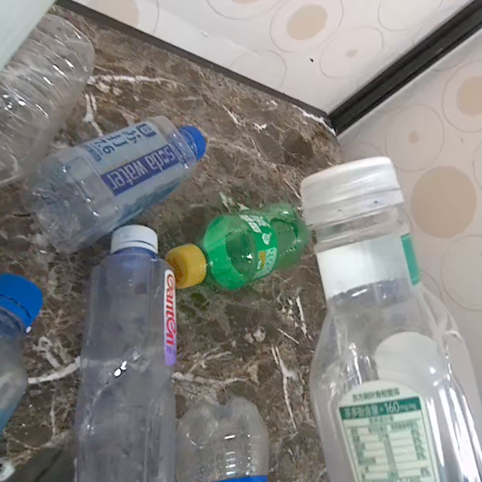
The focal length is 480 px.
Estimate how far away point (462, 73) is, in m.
0.741
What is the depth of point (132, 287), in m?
0.308
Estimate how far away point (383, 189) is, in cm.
19.1
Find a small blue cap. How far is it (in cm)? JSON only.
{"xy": [12, 294], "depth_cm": 25.9}
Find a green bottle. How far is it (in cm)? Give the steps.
Location: (250, 244)
Edges: (223, 215), (253, 280)
Span in pixels = √((253 − 223)² + (280 − 215)²) = 72 px
Physical span ≈ 5.7 cm
Distance from the camera = focal length × physical span ÷ span in pixels = 480 × 5.7 ÷ 72 = 38.0 cm
